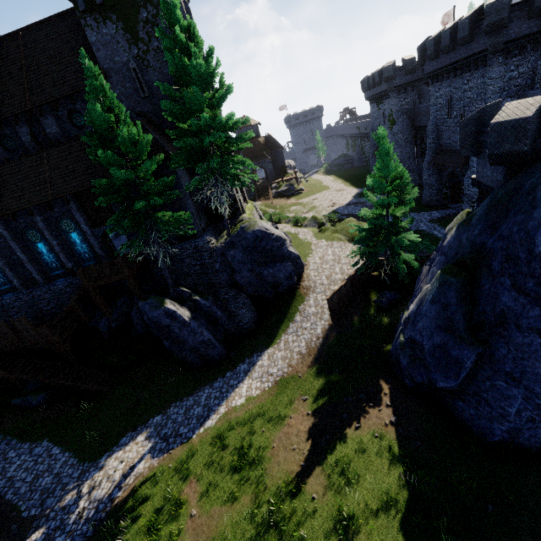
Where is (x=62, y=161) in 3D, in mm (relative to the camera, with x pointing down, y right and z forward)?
(-7743, -14853, 19281)

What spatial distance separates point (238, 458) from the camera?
13383 millimetres

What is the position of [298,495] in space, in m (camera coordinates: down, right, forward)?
(9.48, 1.19, 11.38)

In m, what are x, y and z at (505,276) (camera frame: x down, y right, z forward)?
(0.24, 9.06, 10.41)

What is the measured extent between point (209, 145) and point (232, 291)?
1054 centimetres

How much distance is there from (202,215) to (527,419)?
70.8 ft

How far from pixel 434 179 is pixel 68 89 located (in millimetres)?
36895

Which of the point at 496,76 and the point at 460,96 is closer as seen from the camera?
the point at 496,76

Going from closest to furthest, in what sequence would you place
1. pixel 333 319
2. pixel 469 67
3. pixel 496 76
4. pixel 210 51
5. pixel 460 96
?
1. pixel 210 51
2. pixel 333 319
3. pixel 496 76
4. pixel 469 67
5. pixel 460 96

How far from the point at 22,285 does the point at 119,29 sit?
67.7ft

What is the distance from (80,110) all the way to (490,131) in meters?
25.2

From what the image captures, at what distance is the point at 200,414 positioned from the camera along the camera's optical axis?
651 inches

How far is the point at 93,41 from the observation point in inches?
712

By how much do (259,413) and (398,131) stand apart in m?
43.5

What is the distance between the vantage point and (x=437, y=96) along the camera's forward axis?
2944 cm

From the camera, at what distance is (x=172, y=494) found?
1296 centimetres

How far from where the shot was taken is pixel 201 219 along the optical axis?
2159 centimetres

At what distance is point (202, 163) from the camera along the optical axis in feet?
52.1

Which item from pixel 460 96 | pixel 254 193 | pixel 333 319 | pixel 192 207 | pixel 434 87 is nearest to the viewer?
pixel 333 319

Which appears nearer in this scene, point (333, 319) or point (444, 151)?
point (333, 319)

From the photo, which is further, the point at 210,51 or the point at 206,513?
the point at 210,51

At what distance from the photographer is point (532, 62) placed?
21516 millimetres

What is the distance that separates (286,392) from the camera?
1611 centimetres
